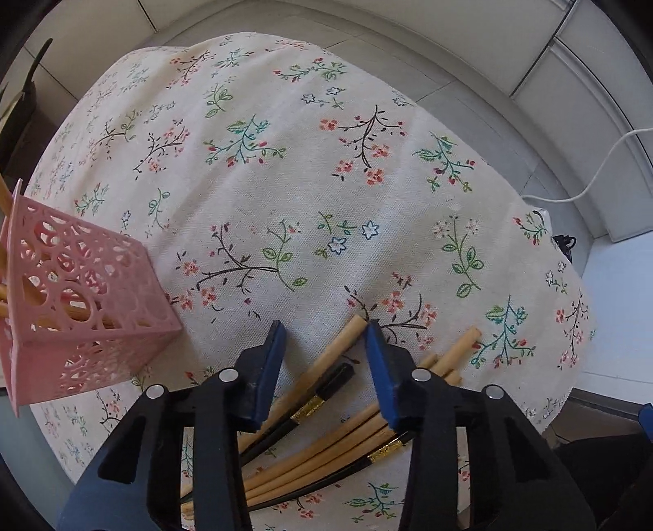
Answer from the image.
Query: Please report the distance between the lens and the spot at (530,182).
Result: 40.7cm
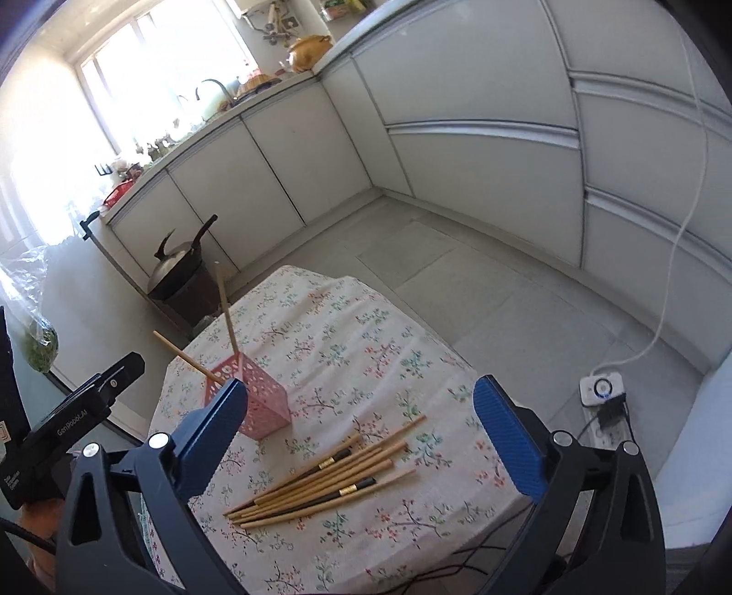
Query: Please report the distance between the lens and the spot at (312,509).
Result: 25.0cm
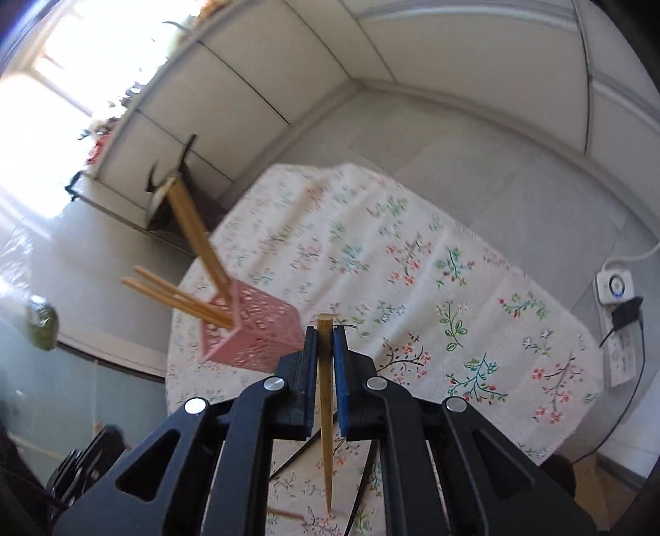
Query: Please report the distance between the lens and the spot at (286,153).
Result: 118.5cm
